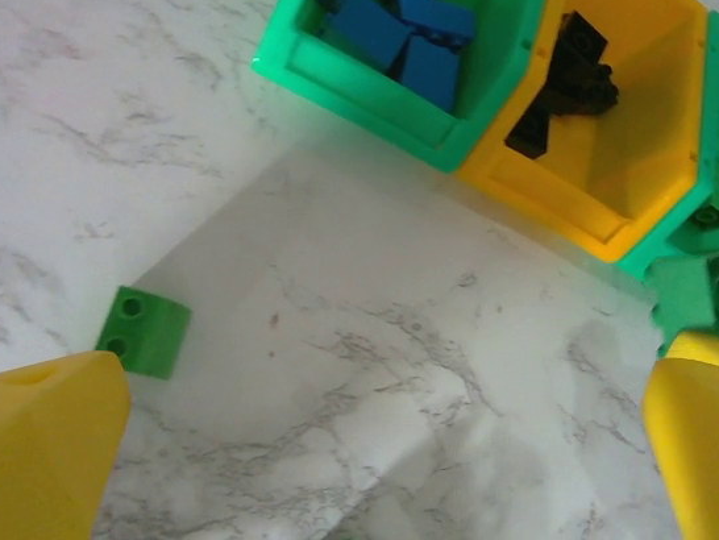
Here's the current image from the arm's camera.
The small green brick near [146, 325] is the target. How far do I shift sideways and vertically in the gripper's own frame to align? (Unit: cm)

left by 9.5 / down by 6.4

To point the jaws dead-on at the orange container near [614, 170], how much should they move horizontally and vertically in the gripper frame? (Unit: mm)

right by 150 / down by 65

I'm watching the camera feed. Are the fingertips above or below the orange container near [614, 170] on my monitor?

below

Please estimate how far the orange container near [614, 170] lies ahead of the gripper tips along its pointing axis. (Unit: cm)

24.7

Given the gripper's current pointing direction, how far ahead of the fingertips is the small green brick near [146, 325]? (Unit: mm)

87

